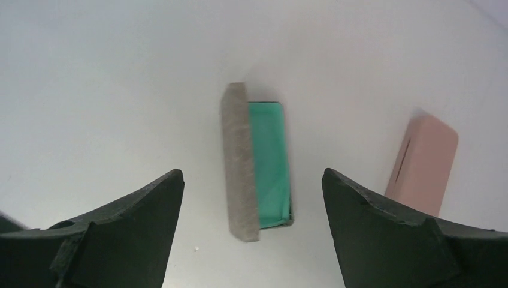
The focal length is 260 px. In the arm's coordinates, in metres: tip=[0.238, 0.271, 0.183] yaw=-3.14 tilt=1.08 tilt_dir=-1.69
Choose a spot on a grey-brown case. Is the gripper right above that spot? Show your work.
Grey-brown case: pixel (239, 162)
Spot straight below the gripper: (222, 182)
Offset right in the picture ≈ 0.008 m
Offset up in the picture ≈ 0.017 m
Picture right, in the arm's axes = (cos(yaw), sin(yaw)) = (cos(-3.14), sin(-3.14)) = (-1.000, -0.002)
Picture up, in the arm's axes = (-sin(yaw), cos(yaw)) = (0.002, -1.000)
Move = offset right · picture right + offset up · picture up = 0.008 · (-1.000, -0.002) + 0.017 · (0.002, -1.000) = (-0.008, -0.017) m
Target = tip + move = (0.238, 0.271) + (-0.008, -0.017) = (0.230, 0.254) m
Length of the move = √((-0.008)² + (-0.017)²) = 0.019 m
Lined up (within 0.02 m)? 0.019 < 0.02, so yes
